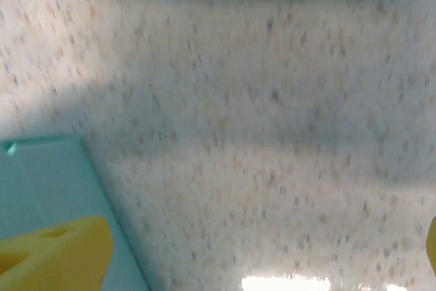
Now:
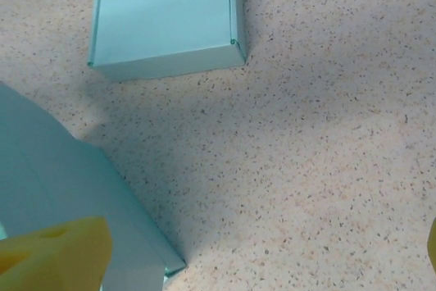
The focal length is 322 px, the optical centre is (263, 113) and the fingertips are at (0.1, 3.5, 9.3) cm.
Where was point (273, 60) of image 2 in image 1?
out of view
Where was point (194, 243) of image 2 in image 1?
out of view
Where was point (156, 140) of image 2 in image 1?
[166, 145]
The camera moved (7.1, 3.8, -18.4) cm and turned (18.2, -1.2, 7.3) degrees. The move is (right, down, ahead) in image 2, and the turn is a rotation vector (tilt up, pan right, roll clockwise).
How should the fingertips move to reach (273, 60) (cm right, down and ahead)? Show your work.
In image 1: out of view, so can't triangulate
Depth: about 32.5 cm
Right of the camera = (x - centre x) * depth / focal length = (273 - 263) * 32.5 / 322 = 1.0 cm
Down from the camera = (y - centre y) * depth / focal length = (60 - 113) * 32.5 / 322 = -5.3 cm
From the fingertips = (right, down, depth) - fingertips = (1.0, -5.3, 32.5) - (0.1, 3.5, 9.3) = (0.9, -8.8, 23.2) cm
If I closed now, would that point be between the fingertips? no
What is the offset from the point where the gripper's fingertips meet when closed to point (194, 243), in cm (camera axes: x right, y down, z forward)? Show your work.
In image 1: out of view, so can't triangulate
Depth: about 28.5 cm
Right of the camera = (x - centre x) * depth / focal length = (194 - 263) * 28.5 / 322 = -6.1 cm
Down from the camera = (y - centre y) * depth / focal length = (243 - 113) * 28.5 / 322 = 11.5 cm
From the fingertips = (right, down, depth) - fingertips = (-6.1, 11.5, 28.5) - (0.1, 3.5, 9.3) = (-6.2, 8.0, 19.2) cm
If I closed now, would that point be between the fingertips? no
